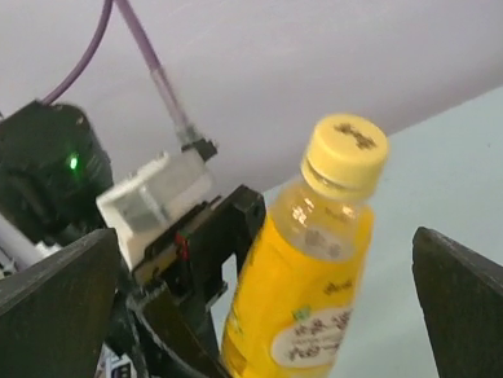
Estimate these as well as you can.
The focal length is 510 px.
If y grows downward from the top of the photo, does the yellow cap at (344, 159) have a smaller y than the yellow bottle at (295, 295)? Answer: Yes.
A curtain is lowered over the photo from its top edge. Which of the yellow cap at (344, 159) or the yellow bottle at (295, 295) gets covered first? Answer: The yellow cap.
